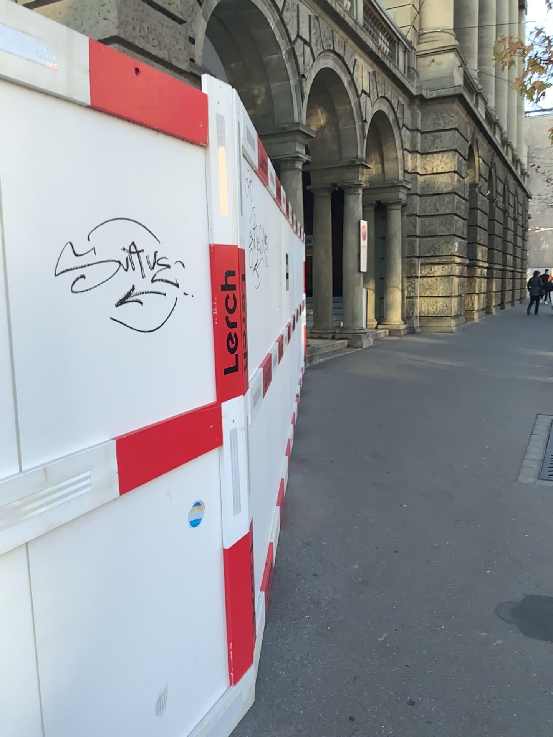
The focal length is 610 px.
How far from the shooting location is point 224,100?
1.92 meters

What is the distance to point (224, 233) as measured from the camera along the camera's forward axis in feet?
6.69

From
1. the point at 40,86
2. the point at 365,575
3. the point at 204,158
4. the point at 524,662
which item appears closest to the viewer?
the point at 40,86

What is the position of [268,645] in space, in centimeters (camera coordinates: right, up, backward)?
(-3, -118, -254)

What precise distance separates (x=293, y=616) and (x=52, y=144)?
2.23 m

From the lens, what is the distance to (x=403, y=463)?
4.86 m

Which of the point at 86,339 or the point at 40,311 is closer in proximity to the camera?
the point at 40,311

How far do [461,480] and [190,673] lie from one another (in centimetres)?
303

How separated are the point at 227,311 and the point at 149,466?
2.25 feet

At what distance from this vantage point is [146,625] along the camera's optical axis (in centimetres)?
170

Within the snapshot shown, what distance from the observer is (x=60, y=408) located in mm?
1376

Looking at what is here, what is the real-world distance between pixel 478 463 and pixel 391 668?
8.86 feet

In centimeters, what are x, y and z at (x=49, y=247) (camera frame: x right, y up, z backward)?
(-49, 24, -133)

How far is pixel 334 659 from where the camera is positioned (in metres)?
2.45

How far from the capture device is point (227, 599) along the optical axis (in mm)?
2066

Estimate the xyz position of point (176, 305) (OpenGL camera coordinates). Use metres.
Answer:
(-0.29, 0.16, -1.77)

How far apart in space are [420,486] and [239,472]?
260 centimetres

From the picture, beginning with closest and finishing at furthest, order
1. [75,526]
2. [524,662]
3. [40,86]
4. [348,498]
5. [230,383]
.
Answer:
1. [40,86]
2. [75,526]
3. [230,383]
4. [524,662]
5. [348,498]

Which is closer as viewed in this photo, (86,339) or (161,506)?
(86,339)

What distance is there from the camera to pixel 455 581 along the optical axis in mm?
3047

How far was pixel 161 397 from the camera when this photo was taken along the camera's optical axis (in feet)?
5.58

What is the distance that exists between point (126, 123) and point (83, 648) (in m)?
1.28
